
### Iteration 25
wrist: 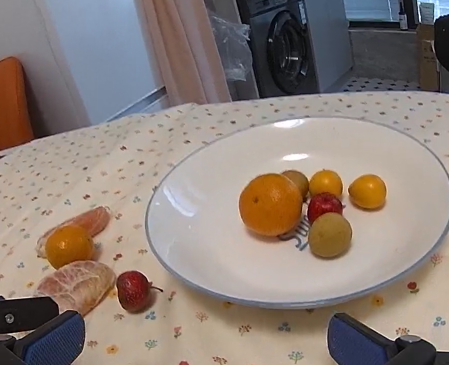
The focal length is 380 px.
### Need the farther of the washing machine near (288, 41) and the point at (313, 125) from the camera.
The washing machine near (288, 41)

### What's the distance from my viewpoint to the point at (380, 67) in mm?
2474mm

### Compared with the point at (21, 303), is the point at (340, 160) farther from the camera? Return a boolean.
True


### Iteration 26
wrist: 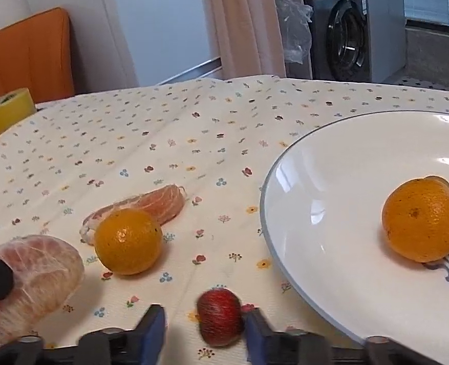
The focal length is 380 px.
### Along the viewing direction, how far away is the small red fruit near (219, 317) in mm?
154mm

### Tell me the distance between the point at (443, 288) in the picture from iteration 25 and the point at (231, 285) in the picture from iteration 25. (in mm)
127mm

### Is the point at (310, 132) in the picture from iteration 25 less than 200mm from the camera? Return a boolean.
False


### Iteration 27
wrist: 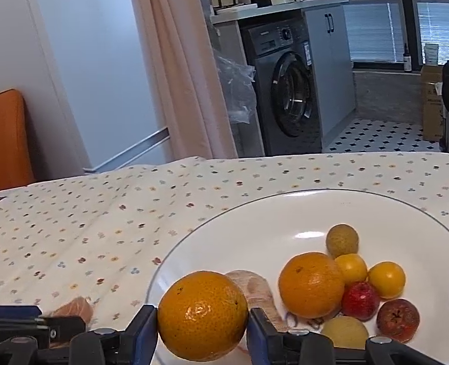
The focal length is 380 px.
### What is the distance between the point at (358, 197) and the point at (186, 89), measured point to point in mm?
1023mm

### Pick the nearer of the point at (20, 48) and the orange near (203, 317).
The orange near (203, 317)

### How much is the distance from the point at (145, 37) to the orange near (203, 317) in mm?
1156mm

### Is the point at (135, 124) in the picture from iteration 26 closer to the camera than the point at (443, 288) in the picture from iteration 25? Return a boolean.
False


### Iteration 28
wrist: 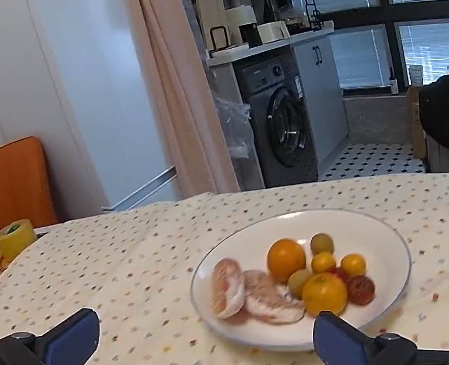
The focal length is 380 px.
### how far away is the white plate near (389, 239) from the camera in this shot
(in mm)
345mm

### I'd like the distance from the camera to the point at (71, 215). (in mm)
1270mm

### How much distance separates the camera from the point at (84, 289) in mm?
462mm

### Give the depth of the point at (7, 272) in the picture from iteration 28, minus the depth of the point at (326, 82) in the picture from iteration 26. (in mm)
115mm


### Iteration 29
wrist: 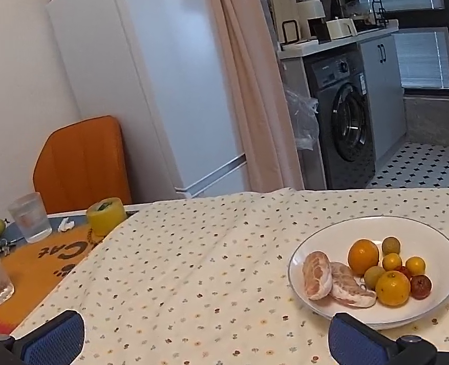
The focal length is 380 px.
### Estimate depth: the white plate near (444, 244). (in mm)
403mm

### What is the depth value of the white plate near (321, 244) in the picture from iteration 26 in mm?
190mm

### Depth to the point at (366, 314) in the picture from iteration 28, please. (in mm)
289mm

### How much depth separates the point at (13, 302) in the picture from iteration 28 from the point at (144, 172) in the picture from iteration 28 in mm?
824mm

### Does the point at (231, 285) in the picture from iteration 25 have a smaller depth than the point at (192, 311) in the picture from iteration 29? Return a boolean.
True

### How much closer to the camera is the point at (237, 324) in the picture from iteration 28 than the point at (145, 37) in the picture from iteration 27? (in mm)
813mm

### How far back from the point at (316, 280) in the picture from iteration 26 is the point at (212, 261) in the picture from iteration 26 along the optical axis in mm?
51mm

